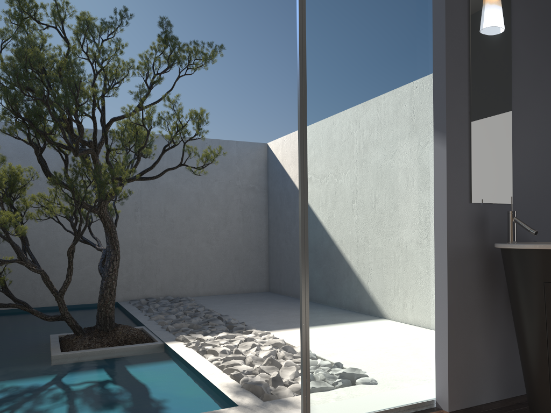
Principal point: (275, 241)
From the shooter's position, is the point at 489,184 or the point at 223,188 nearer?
the point at 489,184

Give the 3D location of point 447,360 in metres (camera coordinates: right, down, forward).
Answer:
(0.99, 0.69, 2.74)

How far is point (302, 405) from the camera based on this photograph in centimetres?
245

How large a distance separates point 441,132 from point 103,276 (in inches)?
138

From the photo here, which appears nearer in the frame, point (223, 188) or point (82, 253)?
point (82, 253)

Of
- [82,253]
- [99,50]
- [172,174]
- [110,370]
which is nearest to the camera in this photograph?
[110,370]

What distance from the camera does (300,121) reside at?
243cm

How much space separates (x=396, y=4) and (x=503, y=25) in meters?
0.69

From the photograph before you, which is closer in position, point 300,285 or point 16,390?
point 300,285

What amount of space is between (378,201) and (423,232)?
14.5 inches

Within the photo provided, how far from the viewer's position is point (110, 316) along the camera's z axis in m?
4.77

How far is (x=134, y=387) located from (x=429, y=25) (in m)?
3.09

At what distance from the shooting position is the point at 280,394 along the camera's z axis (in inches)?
121

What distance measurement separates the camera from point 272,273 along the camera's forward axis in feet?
28.6

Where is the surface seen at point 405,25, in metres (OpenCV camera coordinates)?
(0.75, -1.24, 2.74)

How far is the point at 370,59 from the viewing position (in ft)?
8.64

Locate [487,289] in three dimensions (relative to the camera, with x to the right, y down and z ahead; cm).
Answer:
(129, 29, 288)

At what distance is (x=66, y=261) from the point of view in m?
7.33

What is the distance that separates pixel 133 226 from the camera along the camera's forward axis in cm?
777

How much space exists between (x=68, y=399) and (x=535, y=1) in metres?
4.02

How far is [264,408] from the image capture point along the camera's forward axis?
2845 mm

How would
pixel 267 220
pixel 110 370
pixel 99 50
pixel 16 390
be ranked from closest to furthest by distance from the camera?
1. pixel 16 390
2. pixel 110 370
3. pixel 99 50
4. pixel 267 220

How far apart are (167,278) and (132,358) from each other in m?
3.84
